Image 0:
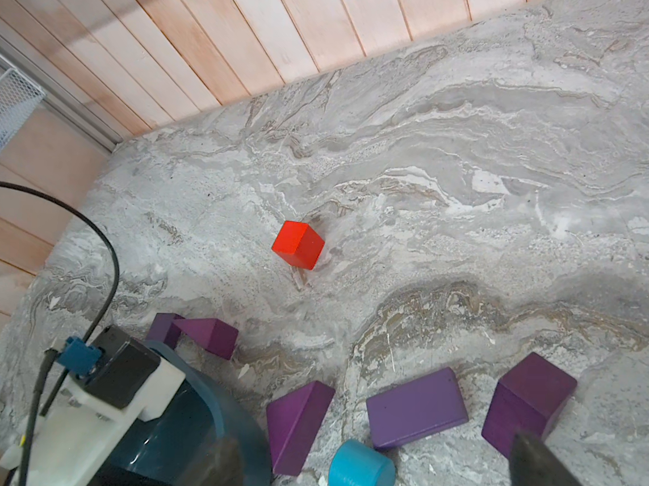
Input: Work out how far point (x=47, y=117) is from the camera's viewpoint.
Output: Close to 0.769 meters.
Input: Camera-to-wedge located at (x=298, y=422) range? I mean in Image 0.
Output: About 0.260 meters from the camera.
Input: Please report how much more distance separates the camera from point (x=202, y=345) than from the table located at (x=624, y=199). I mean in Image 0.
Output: That's about 0.113 meters.
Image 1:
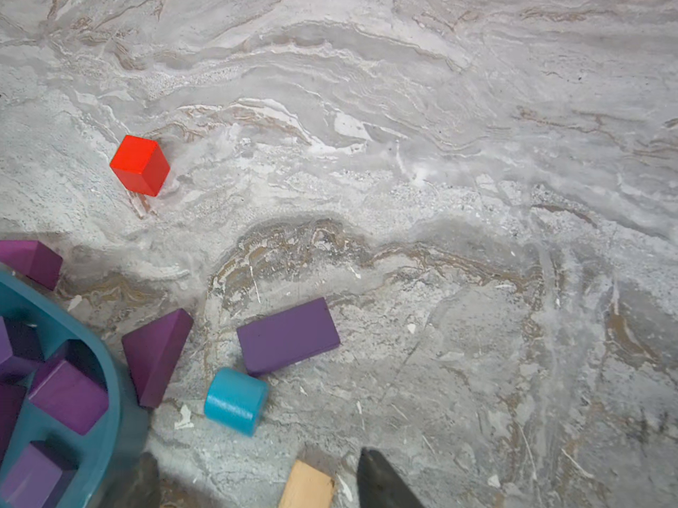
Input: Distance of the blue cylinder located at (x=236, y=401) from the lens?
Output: The blue cylinder located at (x=236, y=401) sits about 0.189 meters away.
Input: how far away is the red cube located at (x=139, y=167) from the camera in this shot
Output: It's about 0.247 meters away.
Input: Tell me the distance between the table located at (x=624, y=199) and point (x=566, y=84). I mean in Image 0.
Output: They're about 0.123 meters apart.
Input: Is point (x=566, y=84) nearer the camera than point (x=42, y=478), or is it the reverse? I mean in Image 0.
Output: Point (x=42, y=478) is nearer the lens.
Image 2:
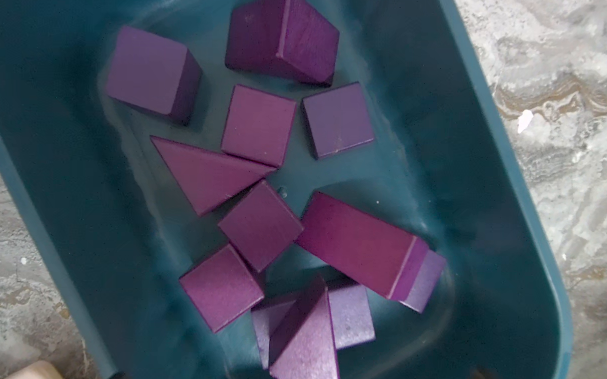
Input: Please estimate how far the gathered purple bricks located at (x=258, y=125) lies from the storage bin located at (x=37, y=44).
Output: About 0.093 meters apart.
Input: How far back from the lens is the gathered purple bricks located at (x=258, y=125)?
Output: Roughly 0.149 meters from the viewpoint.
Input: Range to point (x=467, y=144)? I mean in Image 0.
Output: I'd say 0.329 meters.
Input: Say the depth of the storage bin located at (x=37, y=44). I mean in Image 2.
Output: 0.136 meters, roughly.
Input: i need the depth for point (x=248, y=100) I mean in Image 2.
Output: Approximately 0.149 meters.
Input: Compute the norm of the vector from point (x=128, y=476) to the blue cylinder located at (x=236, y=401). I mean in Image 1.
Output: About 0.121 meters, straight-line.
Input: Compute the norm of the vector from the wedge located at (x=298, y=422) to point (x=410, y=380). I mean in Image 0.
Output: 0.079 meters or so.
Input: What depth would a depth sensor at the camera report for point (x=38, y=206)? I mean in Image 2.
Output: Approximately 0.112 meters.
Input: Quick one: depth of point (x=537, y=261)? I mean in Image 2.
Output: 0.126 meters, roughly.
